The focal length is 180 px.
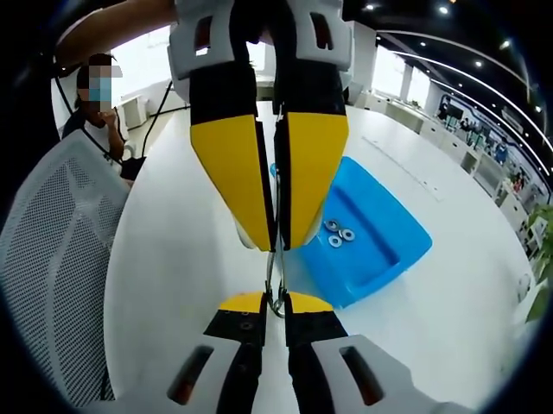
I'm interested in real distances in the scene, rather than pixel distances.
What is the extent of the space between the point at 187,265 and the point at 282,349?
0.391 feet

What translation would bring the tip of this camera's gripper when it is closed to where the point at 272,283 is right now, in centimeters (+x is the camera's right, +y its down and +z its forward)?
(-0.9, 0.5, 3.4)

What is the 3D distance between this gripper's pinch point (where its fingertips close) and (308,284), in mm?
43

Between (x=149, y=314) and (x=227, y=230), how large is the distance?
0.127 metres

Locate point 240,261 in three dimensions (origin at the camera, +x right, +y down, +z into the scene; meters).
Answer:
(-0.037, 0.050, 0.173)

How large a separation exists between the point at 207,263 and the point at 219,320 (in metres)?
0.107

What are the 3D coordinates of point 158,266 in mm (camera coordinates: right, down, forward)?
(-126, 58, 156)

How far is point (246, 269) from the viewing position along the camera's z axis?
0.548 ft

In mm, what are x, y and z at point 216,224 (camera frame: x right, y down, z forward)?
(-72, 16, 204)

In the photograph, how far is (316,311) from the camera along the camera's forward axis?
7.9cm

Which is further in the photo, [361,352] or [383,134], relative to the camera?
[383,134]

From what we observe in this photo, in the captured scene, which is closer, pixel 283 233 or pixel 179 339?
pixel 283 233

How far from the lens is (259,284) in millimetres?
157

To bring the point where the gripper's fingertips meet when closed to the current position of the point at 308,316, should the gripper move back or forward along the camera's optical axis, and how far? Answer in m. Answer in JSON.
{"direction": "back", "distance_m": 0.050}

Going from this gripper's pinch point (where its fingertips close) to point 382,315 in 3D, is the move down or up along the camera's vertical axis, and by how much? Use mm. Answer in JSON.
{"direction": "down", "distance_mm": 39}

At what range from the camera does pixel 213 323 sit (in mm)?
66

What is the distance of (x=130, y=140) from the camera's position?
89.62 inches

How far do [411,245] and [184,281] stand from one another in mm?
237

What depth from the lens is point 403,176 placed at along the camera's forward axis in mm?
333

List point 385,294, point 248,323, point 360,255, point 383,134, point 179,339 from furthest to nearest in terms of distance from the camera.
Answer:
1. point 383,134
2. point 360,255
3. point 385,294
4. point 179,339
5. point 248,323

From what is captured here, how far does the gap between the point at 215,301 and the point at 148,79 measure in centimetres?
473.4

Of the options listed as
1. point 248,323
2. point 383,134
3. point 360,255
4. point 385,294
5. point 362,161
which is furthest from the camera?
point 383,134

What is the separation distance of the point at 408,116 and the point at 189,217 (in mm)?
3303

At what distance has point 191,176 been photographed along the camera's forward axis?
10.65 inches

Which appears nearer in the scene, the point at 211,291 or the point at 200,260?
the point at 211,291

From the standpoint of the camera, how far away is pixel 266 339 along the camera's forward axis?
12.1 centimetres

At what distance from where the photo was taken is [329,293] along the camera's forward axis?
0.449 ft
